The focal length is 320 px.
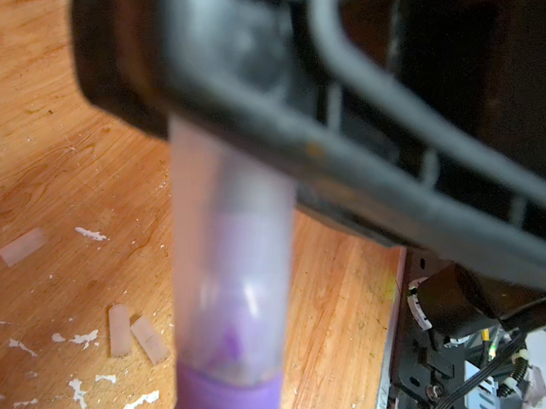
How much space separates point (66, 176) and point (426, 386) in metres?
0.396

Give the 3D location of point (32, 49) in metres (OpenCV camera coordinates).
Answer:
(-0.310, -0.187, 0.382)

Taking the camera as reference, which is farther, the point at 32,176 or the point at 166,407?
the point at 32,176

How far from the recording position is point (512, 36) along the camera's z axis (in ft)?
0.192

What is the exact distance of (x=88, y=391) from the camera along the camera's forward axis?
0.672 feet

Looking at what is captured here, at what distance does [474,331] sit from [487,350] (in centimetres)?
6.1

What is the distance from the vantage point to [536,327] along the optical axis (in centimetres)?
28.2

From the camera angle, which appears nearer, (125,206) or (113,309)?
(113,309)

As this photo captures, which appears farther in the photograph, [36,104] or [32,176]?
[36,104]

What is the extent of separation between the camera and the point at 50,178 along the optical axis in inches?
11.38

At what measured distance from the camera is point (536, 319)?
0.918 feet

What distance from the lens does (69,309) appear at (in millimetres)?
230

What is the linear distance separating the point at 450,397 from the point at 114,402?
30.0 cm

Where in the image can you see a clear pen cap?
(229, 259)

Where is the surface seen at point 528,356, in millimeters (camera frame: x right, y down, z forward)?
(278, 161, 411)

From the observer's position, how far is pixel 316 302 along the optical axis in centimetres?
33.6

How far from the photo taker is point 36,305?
0.221 meters

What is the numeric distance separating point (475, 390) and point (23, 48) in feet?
2.065
